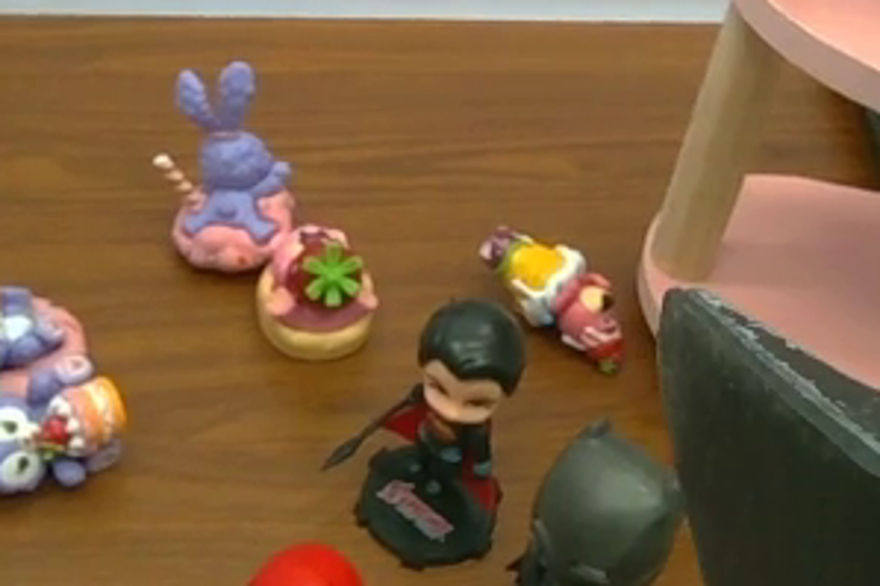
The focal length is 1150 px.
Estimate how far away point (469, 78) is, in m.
0.711
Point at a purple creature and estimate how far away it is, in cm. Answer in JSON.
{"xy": [239, 172], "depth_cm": 54.5}
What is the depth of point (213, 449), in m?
0.468
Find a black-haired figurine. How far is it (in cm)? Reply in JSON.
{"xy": [431, 496], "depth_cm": 45.4}
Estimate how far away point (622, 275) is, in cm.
57.8
